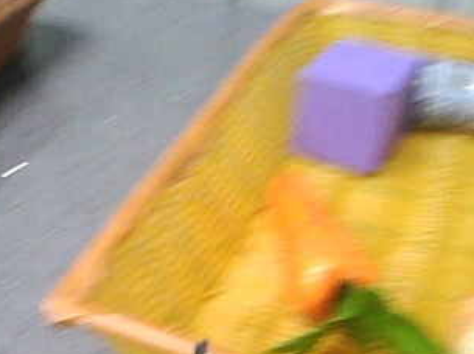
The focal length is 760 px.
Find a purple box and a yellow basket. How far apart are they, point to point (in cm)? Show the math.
Purple box: pixel (353, 92), depth ~ 47.7 cm
Yellow basket: pixel (456, 219), depth ~ 47.7 cm
Gap across the image ~ 10.1 cm
Depth gap = 47.7 - 47.7 = 0.0 cm
Total distance = sqrt(gap across the image**2 + depth gap**2) = sqrt(10.1**2 + 0.0**2) = 10.1 cm
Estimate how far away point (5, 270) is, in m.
0.45
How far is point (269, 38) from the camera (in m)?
0.54
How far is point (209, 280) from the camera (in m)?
0.41
